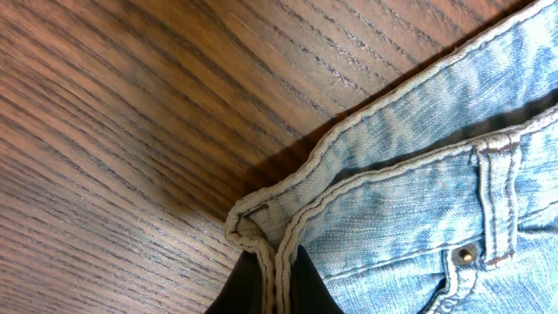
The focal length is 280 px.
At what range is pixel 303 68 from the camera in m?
0.084

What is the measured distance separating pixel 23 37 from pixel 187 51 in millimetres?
40

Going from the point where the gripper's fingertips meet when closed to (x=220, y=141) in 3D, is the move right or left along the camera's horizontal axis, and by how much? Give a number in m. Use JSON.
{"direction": "left", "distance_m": 0.018}

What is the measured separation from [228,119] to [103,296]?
80 millimetres

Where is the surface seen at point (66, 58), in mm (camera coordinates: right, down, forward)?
(-56, -26, 74)

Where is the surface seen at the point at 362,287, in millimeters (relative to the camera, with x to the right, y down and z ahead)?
(32, 51, 110)

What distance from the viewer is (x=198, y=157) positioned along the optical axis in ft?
0.288

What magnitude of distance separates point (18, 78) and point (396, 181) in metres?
0.112

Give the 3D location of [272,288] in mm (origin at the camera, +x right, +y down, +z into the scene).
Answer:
(-2, 36, 77)

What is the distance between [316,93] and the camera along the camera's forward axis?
0.087 meters

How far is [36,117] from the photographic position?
0.254 feet

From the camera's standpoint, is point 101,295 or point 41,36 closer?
point 41,36

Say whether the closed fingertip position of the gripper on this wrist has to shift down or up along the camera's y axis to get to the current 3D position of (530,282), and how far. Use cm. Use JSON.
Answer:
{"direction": "down", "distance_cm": 1.9}

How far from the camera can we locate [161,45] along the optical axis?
0.249 ft

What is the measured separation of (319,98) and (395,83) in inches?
0.96

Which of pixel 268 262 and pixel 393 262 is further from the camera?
pixel 393 262

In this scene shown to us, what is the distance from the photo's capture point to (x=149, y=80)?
3.09 inches

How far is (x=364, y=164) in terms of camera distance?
9.3 cm

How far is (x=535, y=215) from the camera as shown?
103mm

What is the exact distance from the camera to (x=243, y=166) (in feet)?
0.299

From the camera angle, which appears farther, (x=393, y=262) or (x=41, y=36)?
(x=393, y=262)

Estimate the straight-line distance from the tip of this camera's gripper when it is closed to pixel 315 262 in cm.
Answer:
1.6

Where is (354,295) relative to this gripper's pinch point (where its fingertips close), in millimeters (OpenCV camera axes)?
(30, 21, 17)

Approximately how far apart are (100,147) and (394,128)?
3.52 inches

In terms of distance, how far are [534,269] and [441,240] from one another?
2.02 inches
